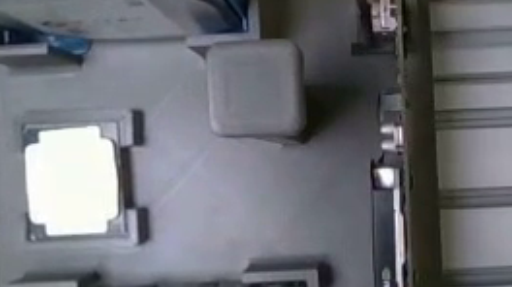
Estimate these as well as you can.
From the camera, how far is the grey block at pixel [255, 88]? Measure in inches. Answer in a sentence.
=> Looking through the camera, the grey block at pixel [255, 88] is about 9.2 in away.
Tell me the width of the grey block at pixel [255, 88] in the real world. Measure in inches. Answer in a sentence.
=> To fit around the grey block at pixel [255, 88], the fingers should spread 1.1 in.
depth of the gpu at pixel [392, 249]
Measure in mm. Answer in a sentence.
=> The gpu at pixel [392, 249] lies at roughly 299 mm from the camera.
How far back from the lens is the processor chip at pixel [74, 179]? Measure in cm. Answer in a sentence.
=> The estimated depth of the processor chip at pixel [74, 179] from the camera is 35.5 cm.
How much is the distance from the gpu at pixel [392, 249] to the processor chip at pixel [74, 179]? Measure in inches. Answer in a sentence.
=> Between the gpu at pixel [392, 249] and the processor chip at pixel [74, 179], the distance is 6.2 in.
